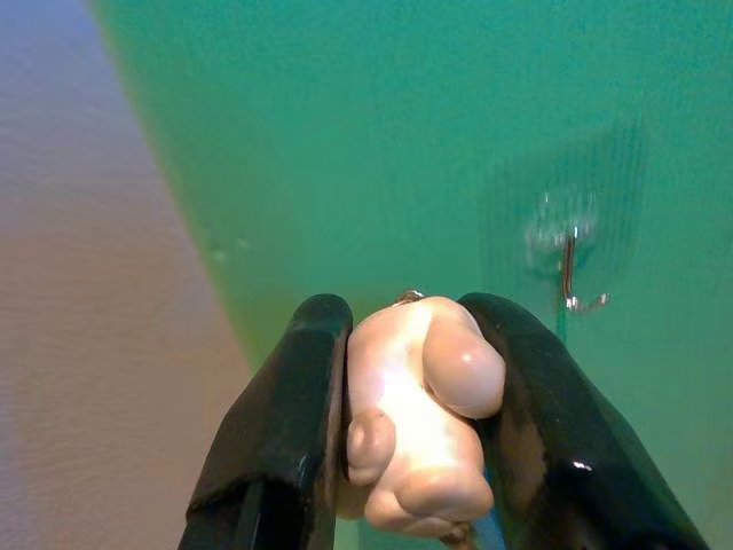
Q1. Judging from the image, how far is the spot at (552, 316) from the spot at (580, 167) (cm)?
A1. roughly 4.2 centimetres

Q2. The spot at (551, 307) — depth (cm)?
A2. roughly 13.0 centimetres

Q3. Would the spot at (44, 300) be farther from the viewpoint than the spot at (341, 418)? Yes or no?
A3. yes

Q4. For this image, determine the depth of the spot at (580, 167). (in cm)
A4. roughly 11.2 centimetres

Q5. How much farther from the viewer is the spot at (552, 316) than the spot at (291, 36) (cm)?
A5. roughly 4.6 centimetres

Q6. What distance separates the spot at (577, 128) from the camera (cm)?
A6. roughly 10.8 centimetres

